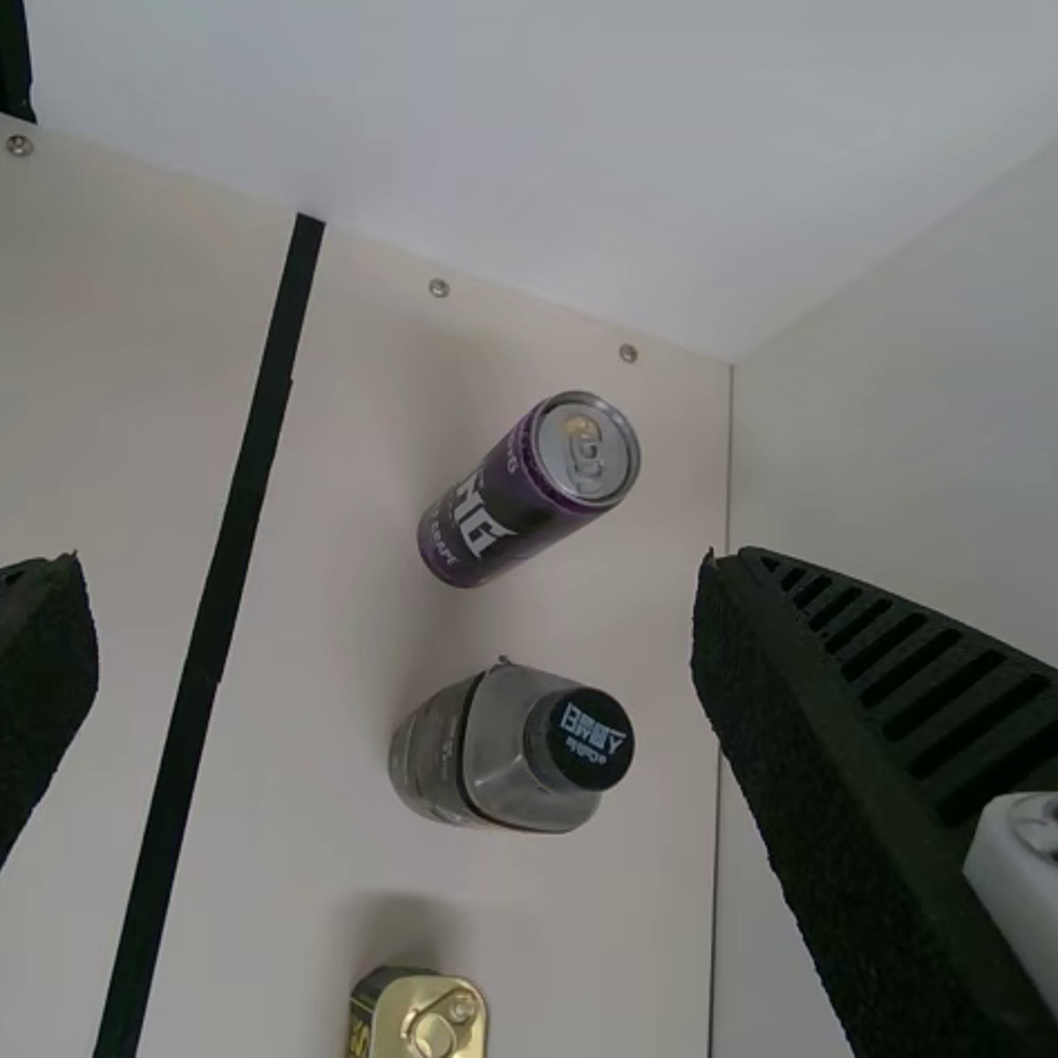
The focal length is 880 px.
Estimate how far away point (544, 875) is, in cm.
47.6
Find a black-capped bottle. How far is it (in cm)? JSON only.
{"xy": [517, 745], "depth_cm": 34.1}
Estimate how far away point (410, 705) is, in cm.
47.8
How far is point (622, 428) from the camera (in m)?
0.396
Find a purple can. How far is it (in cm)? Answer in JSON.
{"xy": [562, 466], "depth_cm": 38.0}
